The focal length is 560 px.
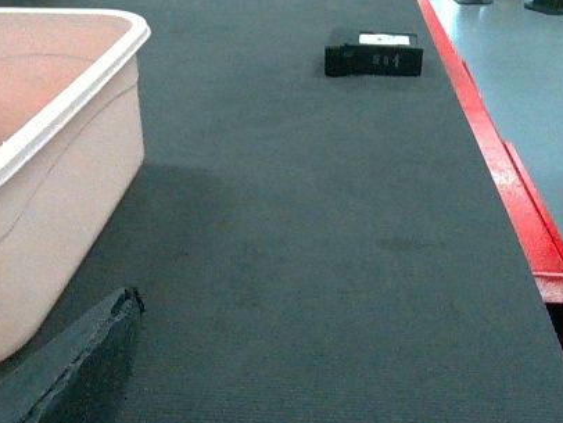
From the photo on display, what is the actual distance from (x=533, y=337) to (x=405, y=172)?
0.223m

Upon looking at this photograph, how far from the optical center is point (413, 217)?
48.3cm

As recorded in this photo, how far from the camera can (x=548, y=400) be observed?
1.083ft

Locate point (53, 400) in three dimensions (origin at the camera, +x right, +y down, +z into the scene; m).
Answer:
(-0.031, 0.026, 0.078)

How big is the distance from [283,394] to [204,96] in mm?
471

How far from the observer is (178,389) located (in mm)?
349

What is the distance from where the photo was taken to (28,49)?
522 mm

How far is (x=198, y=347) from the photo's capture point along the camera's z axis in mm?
374

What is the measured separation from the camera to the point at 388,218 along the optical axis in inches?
18.99

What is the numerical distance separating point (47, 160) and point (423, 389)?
26.9 cm

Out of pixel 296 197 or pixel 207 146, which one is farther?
pixel 207 146

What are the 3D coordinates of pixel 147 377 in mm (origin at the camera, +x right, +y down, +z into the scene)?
(-83, 103, 356)

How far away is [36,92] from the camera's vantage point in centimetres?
54.2

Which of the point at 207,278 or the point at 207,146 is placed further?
the point at 207,146

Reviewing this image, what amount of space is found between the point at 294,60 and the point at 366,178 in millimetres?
354

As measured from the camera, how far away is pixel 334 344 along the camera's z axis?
371 mm

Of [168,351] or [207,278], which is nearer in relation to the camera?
[168,351]

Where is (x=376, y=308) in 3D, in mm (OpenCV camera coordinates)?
(68, 69, 395)

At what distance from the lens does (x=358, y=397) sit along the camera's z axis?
0.338 metres

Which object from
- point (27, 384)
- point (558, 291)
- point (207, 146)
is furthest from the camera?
point (207, 146)

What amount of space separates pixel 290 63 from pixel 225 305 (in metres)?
0.506

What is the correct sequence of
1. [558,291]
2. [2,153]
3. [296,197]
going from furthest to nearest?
[296,197], [558,291], [2,153]

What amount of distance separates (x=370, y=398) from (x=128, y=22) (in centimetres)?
36.3
